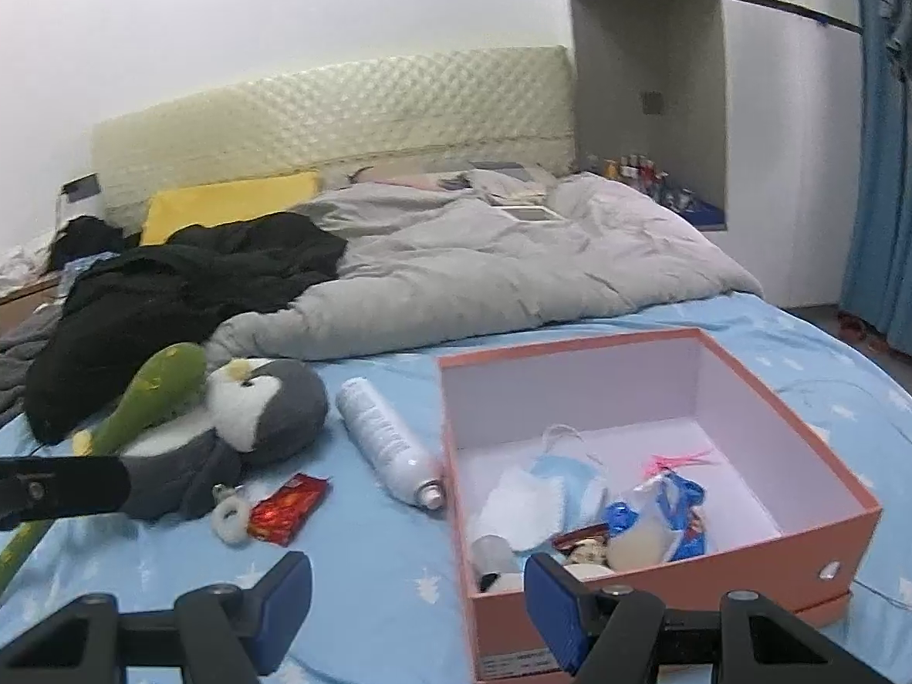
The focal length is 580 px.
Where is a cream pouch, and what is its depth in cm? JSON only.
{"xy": [640, 541], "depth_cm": 41.3}
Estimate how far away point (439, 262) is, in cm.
88.5
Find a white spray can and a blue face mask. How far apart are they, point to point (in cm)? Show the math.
White spray can: pixel (390, 441), depth ≈ 59.1 cm
Blue face mask: pixel (571, 483), depth ≈ 53.1 cm
Gap across the image ≈ 17.9 cm
Depth gap = 59.1 - 53.1 = 6.0 cm
Total distance = sqrt(gap across the image^2 + depth gap^2) = sqrt(17.9^2 + 6.0^2) = 18.9 cm
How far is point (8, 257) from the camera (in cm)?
161.0
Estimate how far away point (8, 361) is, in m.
0.999
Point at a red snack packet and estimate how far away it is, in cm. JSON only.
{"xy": [289, 510], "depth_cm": 57.6}
